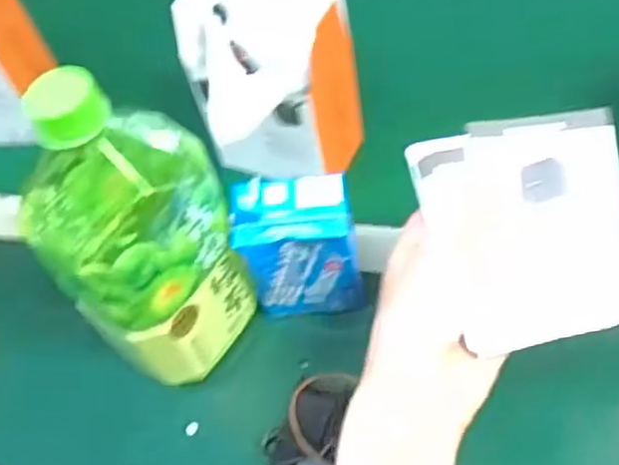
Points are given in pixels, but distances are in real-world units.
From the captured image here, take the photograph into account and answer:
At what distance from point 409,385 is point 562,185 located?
0.409 ft

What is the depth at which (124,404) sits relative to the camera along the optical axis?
1.511 feet

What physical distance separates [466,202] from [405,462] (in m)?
0.128

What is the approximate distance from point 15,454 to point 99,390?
0.060 m

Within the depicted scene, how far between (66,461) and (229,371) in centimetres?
11.2

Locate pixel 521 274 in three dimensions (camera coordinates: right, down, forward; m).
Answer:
(0.103, 0.020, 0.338)

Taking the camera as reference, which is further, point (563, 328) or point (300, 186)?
point (300, 186)

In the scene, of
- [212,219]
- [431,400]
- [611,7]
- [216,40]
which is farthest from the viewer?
[611,7]

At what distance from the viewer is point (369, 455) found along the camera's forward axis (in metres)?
0.310

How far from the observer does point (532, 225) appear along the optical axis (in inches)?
13.47

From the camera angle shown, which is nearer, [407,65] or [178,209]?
[178,209]

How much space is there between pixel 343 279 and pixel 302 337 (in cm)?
6.3

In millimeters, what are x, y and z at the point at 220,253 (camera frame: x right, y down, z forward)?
(-50, 12, 397)

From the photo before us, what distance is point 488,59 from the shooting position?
0.624 meters

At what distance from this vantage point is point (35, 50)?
55.1 centimetres

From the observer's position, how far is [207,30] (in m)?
0.444

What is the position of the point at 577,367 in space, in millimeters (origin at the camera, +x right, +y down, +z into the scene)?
(161, 81, 419)

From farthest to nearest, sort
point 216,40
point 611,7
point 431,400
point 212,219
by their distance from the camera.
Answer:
point 611,7
point 216,40
point 212,219
point 431,400

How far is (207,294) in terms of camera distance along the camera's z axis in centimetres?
40.7

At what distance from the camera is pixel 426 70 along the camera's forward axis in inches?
24.93

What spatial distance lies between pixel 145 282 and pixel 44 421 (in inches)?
6.61

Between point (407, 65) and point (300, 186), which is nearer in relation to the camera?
point (300, 186)

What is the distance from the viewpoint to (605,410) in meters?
0.408
